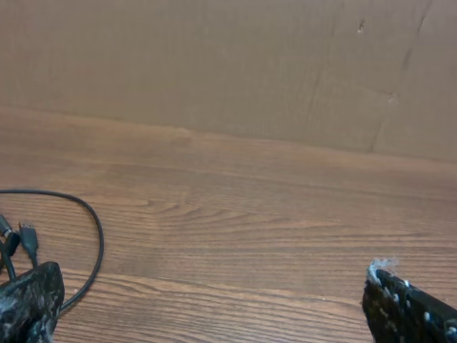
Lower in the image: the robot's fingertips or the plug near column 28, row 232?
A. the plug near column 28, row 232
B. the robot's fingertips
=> B
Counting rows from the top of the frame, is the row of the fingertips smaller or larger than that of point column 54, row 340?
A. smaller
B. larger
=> A
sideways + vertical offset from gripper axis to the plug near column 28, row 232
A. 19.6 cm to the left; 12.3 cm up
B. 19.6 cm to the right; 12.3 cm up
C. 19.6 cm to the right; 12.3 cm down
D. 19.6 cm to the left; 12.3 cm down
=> D
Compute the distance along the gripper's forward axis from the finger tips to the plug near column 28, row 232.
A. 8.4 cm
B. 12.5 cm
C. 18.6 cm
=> C
